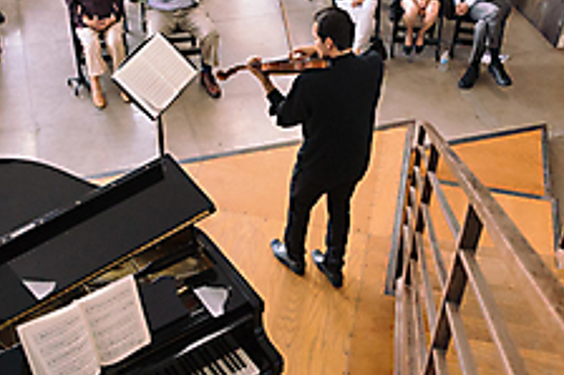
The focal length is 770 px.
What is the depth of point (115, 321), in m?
2.65
